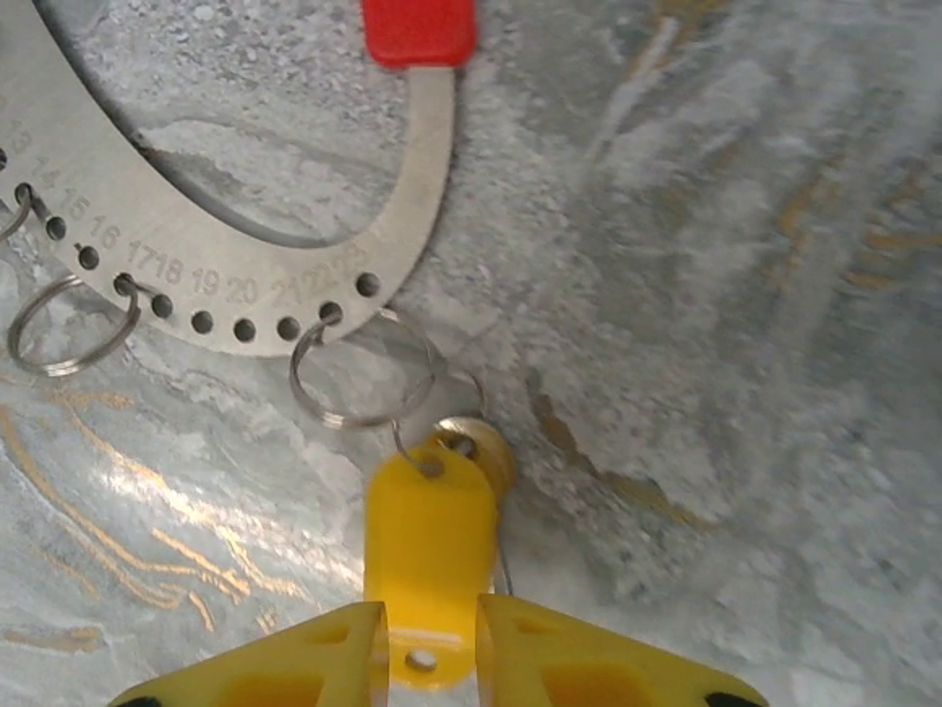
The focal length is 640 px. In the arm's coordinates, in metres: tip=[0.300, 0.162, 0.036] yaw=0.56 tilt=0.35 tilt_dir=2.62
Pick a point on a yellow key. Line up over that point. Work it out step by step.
Yellow key: at (425, 544)
Going straight down, the gripper lands at: (445, 590)
Error right in the picture ~ -0.003 m
Error up in the picture ~ 0.008 m
Picture right, in the arm's axes = (cos(yaw), sin(yaw)) = (cos(0.56), sin(0.56)) = (0.847, 0.531)
Picture up, in the arm's axes = (-sin(yaw), cos(yaw)) = (-0.531, 0.847)
Move = error right * picture right + error up * picture up = -0.003 * (0.847, 0.531) + 0.008 * (-0.531, 0.847) = (-0.007, 0.005) m
Goal = tip + move = (0.300, 0.162) + (-0.007, 0.005) = (0.293, 0.167) m
Distance to move = sqrt((-0.007)**2 + 0.005**2) = 0.009 m
Lined up before the move (within 0.02 m)? 0.009 < 0.02, so yes
